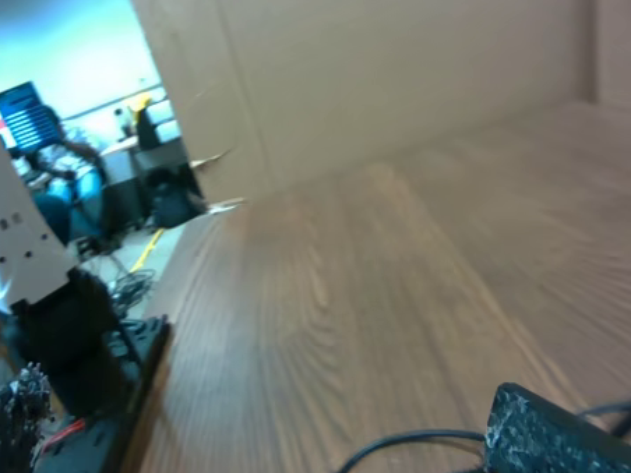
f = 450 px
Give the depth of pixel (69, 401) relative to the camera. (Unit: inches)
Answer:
15.8 inches
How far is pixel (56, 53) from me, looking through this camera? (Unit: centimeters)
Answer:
344.2 centimeters
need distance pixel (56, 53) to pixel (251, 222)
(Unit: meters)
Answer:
3.567 meters
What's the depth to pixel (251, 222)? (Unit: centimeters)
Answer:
83.7 centimeters
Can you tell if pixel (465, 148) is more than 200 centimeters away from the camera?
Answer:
no
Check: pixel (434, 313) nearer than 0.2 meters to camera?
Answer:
no
